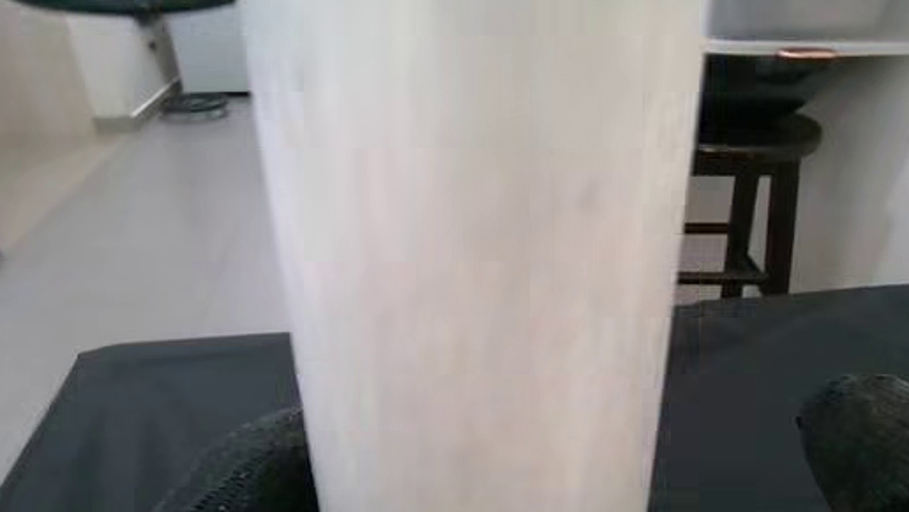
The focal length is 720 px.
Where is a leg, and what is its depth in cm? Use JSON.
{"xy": [496, 366], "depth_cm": 5.5}
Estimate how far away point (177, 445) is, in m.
0.341
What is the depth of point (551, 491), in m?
0.061
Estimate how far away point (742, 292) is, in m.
1.105
